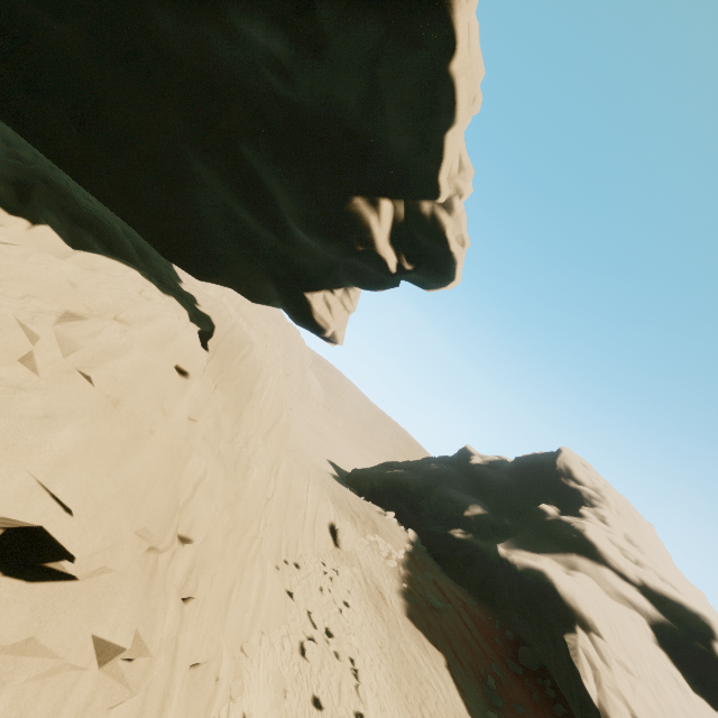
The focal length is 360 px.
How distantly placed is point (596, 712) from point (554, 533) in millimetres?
16542

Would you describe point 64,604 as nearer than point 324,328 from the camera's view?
Yes

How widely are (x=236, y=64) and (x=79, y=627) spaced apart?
31.7 feet

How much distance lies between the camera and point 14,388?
13.6 feet

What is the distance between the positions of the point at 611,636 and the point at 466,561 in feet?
36.6

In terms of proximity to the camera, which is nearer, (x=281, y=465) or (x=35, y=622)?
(x=35, y=622)

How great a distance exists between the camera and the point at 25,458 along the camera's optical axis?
3648 millimetres

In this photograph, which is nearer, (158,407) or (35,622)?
(35,622)

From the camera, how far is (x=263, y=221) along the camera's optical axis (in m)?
9.73

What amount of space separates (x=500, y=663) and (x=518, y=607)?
15.5ft

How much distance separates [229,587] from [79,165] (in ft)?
41.0

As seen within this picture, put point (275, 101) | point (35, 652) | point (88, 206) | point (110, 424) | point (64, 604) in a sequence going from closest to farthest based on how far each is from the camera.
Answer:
point (35, 652)
point (64, 604)
point (110, 424)
point (275, 101)
point (88, 206)

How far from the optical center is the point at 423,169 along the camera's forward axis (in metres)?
8.34

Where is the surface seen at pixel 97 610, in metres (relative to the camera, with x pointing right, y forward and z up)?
(-3.18, 4.35, -3.05)

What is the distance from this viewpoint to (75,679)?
13.2ft

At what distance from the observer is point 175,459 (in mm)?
7457

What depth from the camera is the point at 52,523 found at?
348 centimetres

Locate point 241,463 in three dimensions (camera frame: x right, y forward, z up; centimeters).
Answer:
(-444, 1360, -397)

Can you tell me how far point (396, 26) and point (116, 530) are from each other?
330 inches

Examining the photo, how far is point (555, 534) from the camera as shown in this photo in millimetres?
31797

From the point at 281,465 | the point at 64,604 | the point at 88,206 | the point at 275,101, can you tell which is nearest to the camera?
the point at 64,604

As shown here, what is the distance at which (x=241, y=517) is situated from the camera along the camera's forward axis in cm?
1230

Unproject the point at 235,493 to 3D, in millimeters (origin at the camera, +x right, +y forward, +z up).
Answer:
(-4279, 12391, -4627)
